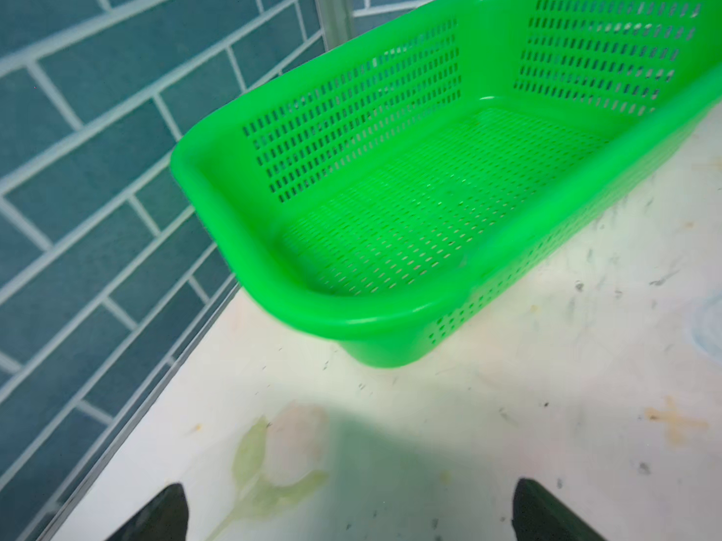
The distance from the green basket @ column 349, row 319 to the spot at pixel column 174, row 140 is twenty-six centimetres.
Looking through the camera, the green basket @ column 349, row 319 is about eleven centimetres away.
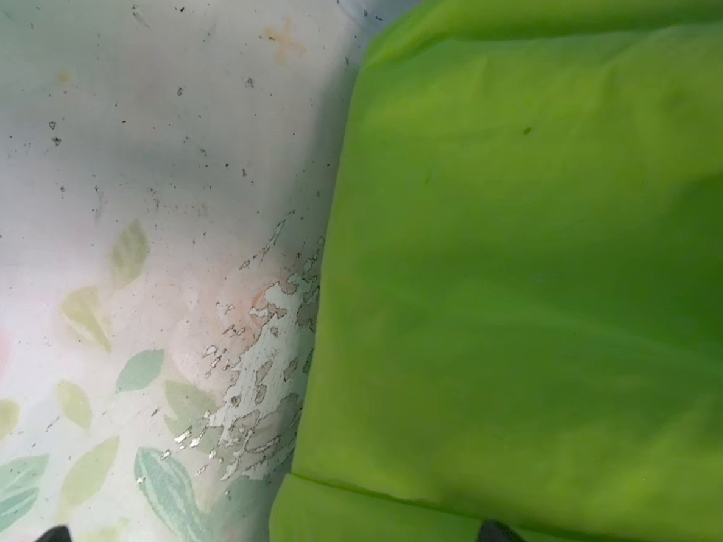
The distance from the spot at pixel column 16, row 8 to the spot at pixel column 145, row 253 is eleven centimetres.
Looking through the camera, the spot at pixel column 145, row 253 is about nineteen centimetres away.
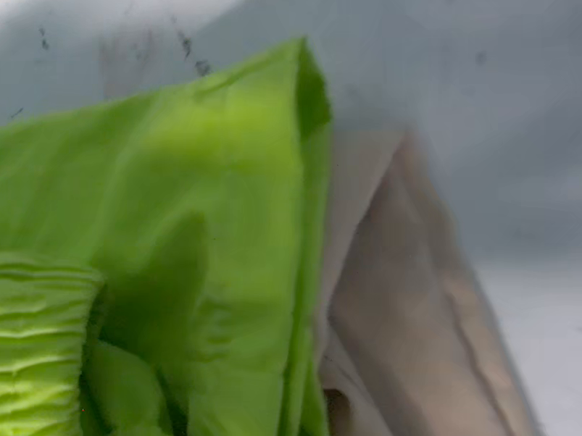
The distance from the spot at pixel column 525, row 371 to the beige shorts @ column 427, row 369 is two centimetres.
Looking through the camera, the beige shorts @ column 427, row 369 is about fifteen centimetres away.
